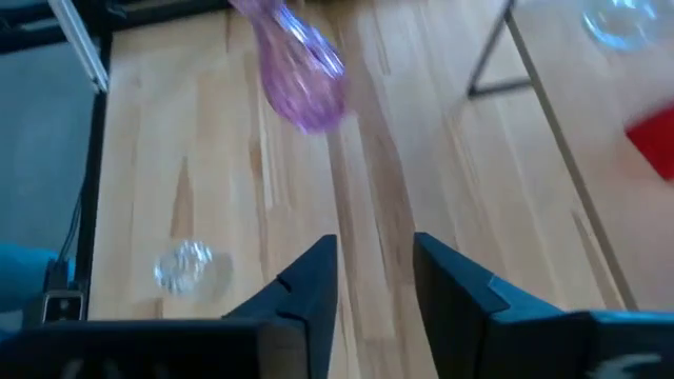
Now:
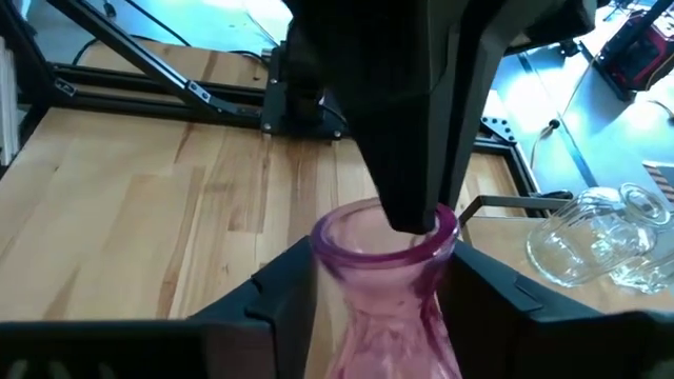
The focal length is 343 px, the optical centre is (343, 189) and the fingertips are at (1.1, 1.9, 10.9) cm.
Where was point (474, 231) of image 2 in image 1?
[522, 23]
